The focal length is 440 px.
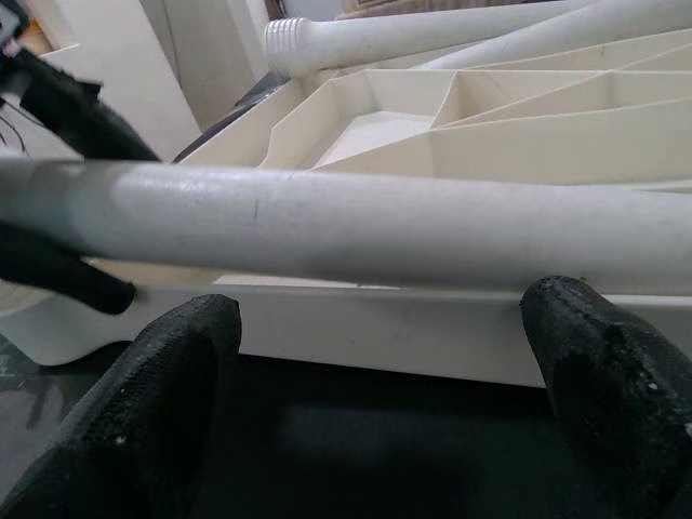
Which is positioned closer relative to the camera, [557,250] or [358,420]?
[557,250]

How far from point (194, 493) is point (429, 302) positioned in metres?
0.063

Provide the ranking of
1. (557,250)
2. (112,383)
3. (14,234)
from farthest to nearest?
(14,234)
(557,250)
(112,383)

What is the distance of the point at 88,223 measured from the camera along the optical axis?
0.136m

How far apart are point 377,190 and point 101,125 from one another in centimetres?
11.8

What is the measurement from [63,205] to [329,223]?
0.090 m

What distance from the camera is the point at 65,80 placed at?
159 millimetres

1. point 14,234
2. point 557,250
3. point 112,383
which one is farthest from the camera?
point 14,234

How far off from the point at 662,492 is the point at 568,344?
0.080 ft

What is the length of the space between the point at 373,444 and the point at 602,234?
93 mm

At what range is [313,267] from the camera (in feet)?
0.370

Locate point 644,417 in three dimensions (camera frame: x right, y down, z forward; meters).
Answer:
(0.041, 0.022, 0.061)

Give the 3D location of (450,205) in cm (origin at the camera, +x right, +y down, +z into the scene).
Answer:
(2.4, -1.1, 10.1)

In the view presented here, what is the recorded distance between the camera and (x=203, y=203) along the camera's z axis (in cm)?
11.9

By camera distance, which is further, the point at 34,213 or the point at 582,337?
the point at 34,213

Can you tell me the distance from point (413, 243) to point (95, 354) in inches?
7.31

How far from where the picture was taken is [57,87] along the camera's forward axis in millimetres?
156

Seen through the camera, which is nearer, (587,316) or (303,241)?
(587,316)

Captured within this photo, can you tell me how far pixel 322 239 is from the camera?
0.347 feet

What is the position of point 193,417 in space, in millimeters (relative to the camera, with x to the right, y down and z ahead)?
(-25, 27, 72)

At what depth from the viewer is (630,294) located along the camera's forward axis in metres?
0.093

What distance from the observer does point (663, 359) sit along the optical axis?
0.206ft

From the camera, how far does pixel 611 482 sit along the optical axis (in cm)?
6.7
